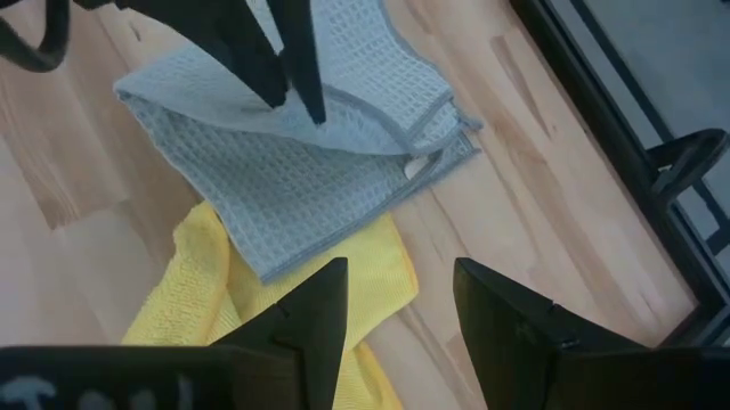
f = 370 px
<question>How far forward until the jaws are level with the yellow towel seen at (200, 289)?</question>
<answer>76 millimetres</answer>
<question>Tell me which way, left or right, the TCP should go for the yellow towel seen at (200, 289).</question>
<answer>Left</answer>
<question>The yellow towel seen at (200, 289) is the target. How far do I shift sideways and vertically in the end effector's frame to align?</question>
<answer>Left: 102 millimetres / down: 58 millimetres</answer>
